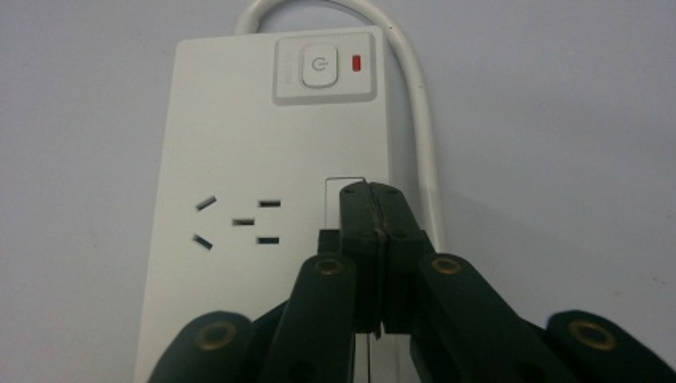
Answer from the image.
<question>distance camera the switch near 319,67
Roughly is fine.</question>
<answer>127 mm.</answer>
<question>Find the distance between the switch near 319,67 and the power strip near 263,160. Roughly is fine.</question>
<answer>40 mm.</answer>
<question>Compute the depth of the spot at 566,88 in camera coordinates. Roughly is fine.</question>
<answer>143 mm.</answer>
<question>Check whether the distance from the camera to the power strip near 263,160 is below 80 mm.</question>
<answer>No.</answer>
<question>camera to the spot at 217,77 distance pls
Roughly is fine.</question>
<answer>134 mm.</answer>
